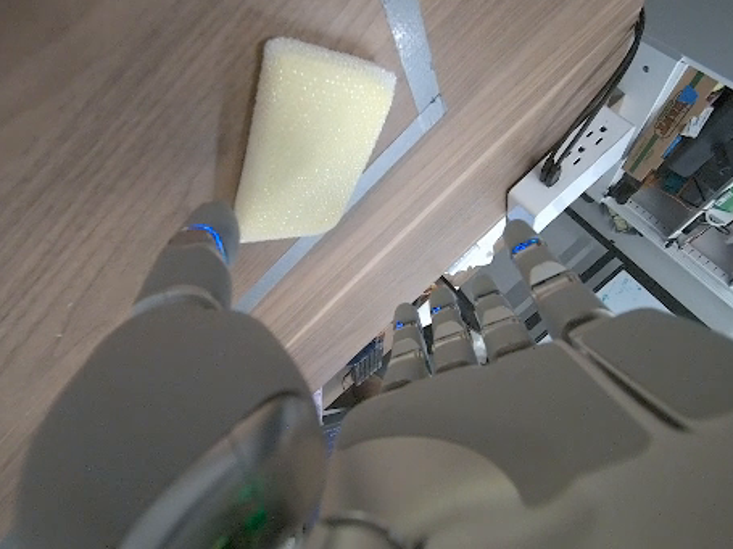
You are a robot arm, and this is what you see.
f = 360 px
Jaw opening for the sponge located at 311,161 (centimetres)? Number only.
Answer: 6.7
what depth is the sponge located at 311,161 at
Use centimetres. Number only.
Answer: 19.0
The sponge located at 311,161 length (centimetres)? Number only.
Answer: 9.8
